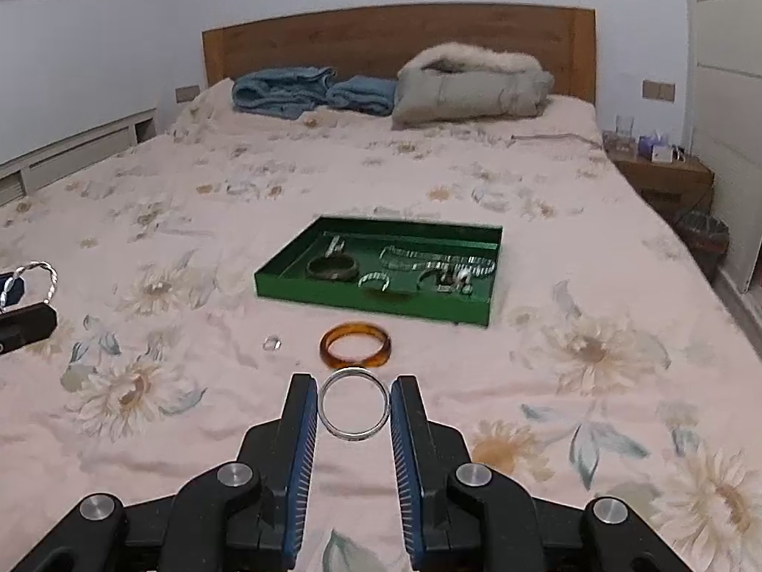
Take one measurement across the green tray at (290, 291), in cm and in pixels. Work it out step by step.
Real span ≈ 31.2 cm
Opposite edges: (277, 253), (496, 277)
Apparent span = √((496 - 277)² + (277 - 253)²) = 220 px
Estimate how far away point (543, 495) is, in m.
0.288
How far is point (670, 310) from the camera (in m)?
0.470
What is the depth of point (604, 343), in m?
0.433
